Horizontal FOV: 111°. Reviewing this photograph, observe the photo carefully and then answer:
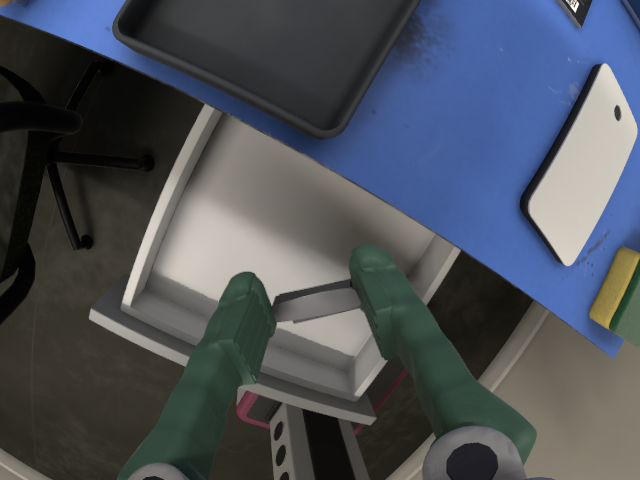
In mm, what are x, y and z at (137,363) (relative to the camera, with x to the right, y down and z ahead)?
(-634, 429, 967)

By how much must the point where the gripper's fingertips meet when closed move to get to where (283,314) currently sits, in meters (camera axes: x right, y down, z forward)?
(-0.011, 0.010, -0.001)

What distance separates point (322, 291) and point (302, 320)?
0.94 inches

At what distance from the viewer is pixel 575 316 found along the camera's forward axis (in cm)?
19.7

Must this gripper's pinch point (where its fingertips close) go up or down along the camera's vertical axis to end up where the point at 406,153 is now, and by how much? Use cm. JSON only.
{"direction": "up", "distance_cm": 6.0}

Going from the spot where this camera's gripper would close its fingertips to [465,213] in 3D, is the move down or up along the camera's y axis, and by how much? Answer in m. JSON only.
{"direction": "up", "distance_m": 0.034}

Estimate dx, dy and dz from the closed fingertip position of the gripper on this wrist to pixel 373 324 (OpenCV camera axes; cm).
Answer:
(2.1, 0.6, -3.2)

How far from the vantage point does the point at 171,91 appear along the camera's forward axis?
76.4 cm

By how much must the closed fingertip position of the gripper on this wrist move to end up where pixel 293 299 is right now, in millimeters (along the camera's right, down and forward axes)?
(-7, 3, -5)

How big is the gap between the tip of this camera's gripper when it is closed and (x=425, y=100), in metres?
0.099

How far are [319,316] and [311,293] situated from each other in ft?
0.059

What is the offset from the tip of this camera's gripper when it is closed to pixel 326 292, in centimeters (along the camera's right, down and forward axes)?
(0.6, -0.1, -0.8)

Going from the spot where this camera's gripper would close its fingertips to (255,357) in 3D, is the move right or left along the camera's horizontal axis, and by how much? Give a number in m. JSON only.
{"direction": "left", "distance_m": 0.019}

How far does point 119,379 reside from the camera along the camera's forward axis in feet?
3.195

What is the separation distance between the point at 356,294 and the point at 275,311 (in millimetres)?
34

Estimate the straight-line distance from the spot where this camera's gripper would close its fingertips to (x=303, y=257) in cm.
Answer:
30.0

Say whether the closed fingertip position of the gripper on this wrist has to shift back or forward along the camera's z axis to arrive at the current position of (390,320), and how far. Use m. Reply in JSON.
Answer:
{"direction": "back", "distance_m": 0.039}

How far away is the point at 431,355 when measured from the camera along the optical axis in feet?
0.242

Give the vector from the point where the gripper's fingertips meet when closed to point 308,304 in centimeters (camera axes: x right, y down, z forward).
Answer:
(-0.1, 0.5, -0.5)

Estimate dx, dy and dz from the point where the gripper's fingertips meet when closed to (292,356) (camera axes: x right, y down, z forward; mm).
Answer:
(-37, 150, 329)
